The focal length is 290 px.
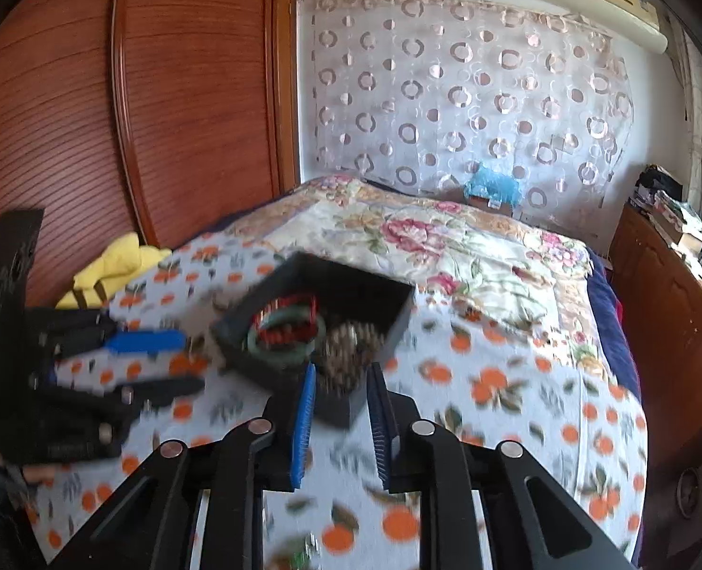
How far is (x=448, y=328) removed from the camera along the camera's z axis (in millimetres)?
285

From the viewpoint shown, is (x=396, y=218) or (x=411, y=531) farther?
(x=396, y=218)

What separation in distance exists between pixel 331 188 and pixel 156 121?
85.7 cm

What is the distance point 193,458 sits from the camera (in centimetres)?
5.9

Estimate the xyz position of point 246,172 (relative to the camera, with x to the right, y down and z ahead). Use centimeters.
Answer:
(-44.5, -49.3, 113.9)

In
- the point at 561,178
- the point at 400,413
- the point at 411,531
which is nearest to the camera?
the point at 400,413

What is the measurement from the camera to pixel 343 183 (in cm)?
138.3

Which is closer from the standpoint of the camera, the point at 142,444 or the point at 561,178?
the point at 142,444

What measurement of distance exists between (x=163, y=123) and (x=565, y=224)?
222.1 cm

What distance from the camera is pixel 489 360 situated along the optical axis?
0.25 metres

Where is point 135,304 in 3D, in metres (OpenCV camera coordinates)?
(-0.289, 0.023, 0.313)

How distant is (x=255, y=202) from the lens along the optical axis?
1.25 meters

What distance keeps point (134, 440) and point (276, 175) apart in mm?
1335

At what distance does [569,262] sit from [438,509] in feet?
4.21

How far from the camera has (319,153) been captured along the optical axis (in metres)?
2.17

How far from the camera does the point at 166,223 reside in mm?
849

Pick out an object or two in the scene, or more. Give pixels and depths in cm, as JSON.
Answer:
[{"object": "wooden wardrobe", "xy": [153, 123], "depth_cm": 65.9}]

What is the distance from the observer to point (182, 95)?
0.71 meters
